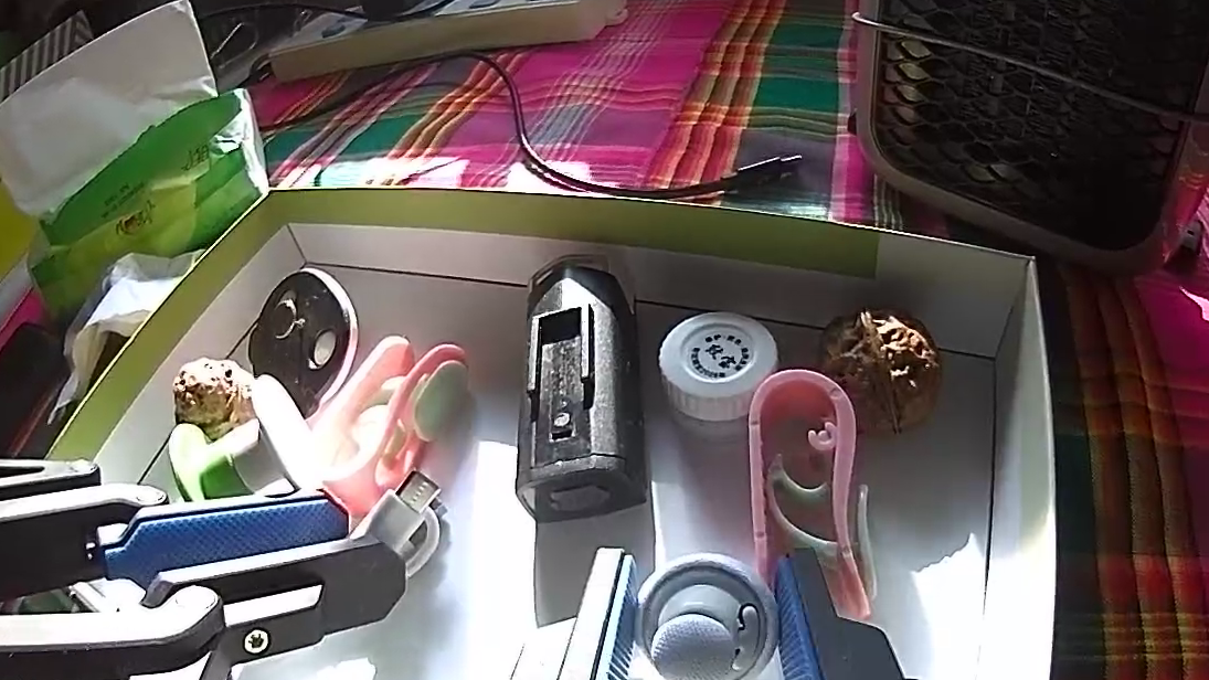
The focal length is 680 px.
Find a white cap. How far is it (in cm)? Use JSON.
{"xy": [718, 359], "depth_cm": 15.0}
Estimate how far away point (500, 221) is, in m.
0.180
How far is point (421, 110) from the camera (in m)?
0.296
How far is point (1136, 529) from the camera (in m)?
0.135
